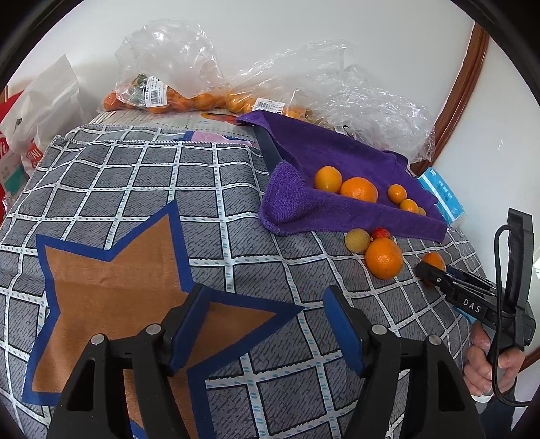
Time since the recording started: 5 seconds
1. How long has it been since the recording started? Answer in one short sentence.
It has been 5 seconds since the recording started.
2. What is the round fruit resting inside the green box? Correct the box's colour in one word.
Purple
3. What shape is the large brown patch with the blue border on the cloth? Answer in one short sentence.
The brown patch is shaped like a star.
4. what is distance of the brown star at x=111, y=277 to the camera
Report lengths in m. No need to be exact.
0.10 m
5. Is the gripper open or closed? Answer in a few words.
The gripper is open.
